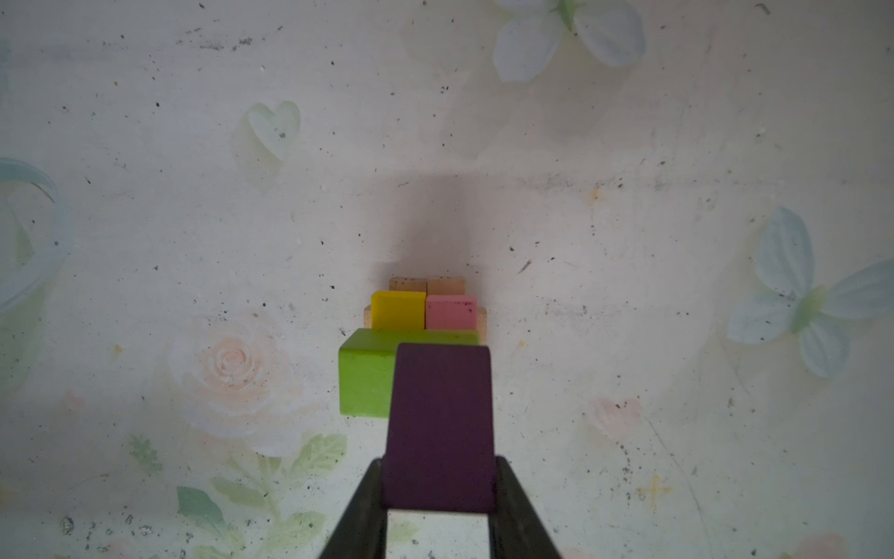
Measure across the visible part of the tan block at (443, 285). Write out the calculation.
Physical size: about 2.4 cm
Edge pixels: (427, 285), (465, 285)
Size in pixels = 465 - 427 = 38 px
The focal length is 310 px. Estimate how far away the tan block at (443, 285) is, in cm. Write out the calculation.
Distance = focal length * physical size / size in pixels = 310 * 2.4 / 38 = 19.6 cm
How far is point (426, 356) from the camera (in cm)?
9.6
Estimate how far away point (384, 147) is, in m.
0.199
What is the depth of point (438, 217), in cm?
20.6
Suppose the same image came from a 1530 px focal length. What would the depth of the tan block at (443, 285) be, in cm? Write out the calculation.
Distance = focal length * physical size / size in pixels = 1530 * 2.4 / 38 = 96.6 cm
